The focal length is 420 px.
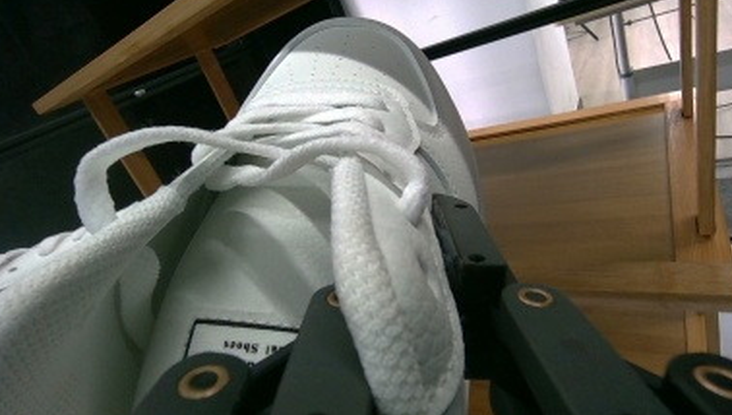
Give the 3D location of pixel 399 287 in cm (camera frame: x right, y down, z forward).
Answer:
(0.6, 1.3, 6.8)

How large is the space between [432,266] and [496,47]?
1826mm

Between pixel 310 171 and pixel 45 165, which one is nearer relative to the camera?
pixel 310 171

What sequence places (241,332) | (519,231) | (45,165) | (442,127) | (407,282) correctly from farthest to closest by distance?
(45,165)
(519,231)
(442,127)
(241,332)
(407,282)

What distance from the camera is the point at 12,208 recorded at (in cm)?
106.7

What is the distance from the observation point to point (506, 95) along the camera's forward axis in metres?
1.802

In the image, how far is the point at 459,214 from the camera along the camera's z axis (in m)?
0.102

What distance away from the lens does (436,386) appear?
6.1 centimetres

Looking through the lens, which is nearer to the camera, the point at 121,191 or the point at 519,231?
the point at 519,231

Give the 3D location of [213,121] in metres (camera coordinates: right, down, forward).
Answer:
(-0.520, -0.296, 1.457)

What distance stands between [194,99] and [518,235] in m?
1.345

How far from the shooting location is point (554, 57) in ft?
6.376

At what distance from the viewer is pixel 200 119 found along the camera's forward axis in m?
1.402

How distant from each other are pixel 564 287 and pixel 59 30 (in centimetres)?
141.4

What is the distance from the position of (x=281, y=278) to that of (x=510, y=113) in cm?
189.5

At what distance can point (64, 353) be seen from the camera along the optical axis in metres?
0.079

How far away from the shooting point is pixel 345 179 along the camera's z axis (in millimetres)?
87

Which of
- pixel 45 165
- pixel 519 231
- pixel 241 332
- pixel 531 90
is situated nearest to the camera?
pixel 241 332

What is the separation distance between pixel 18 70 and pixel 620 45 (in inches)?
73.26

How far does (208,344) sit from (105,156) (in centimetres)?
5.8

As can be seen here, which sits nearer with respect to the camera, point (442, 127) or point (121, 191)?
point (442, 127)

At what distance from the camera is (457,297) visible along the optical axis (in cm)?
8.0

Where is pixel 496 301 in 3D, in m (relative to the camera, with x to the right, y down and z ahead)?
(0.024, 0.017, 0.076)
